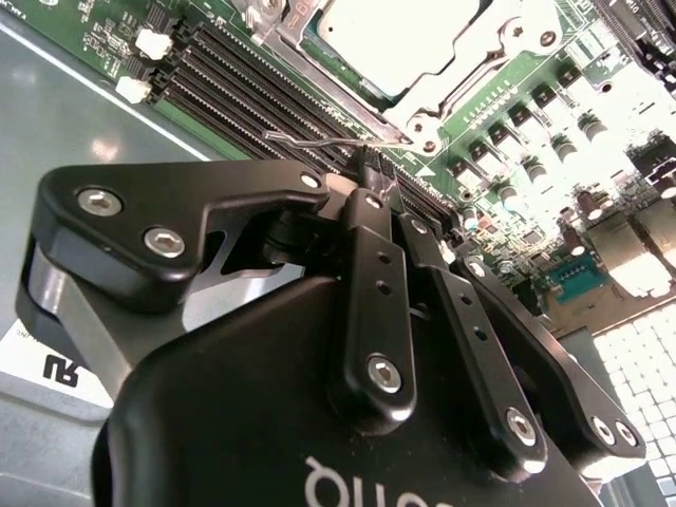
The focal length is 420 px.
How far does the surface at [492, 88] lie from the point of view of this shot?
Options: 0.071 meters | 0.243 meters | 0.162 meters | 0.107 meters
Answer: 0.162 meters
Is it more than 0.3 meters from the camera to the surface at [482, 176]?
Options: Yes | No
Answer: No
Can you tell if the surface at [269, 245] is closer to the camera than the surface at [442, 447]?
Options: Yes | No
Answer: No
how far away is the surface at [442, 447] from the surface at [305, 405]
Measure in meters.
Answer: 0.025 meters
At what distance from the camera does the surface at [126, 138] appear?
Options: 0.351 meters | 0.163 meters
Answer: 0.163 meters
